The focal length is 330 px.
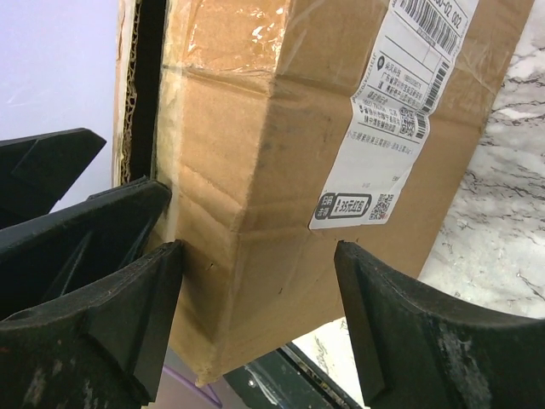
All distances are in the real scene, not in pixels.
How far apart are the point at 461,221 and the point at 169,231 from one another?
21.5cm

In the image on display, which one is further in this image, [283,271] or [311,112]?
[283,271]

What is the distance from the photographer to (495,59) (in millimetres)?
201

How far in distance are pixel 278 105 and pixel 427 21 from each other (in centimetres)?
8.5

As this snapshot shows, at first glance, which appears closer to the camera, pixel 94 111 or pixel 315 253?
pixel 315 253

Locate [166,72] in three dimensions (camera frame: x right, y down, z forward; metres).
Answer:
(-0.046, -0.056, 0.139)

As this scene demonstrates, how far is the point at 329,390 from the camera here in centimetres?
36.7

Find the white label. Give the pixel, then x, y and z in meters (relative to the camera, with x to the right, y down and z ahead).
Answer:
(383, 128), at (0.048, -0.035, 0.148)

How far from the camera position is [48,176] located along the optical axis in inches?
7.55

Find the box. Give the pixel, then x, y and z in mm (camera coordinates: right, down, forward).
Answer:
(256, 170), at (-6, -12, 111)

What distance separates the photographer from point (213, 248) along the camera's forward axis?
131 mm

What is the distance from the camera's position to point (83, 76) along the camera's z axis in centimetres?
59.3

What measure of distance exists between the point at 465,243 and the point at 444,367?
0.715 ft

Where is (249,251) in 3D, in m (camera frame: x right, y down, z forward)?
(-0.010, 0.017, 0.126)

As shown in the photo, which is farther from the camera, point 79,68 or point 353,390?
point 79,68

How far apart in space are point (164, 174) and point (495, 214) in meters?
0.225

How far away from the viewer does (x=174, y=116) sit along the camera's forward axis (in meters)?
0.140

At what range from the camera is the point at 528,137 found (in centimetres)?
21.8

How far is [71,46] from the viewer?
0.567 m
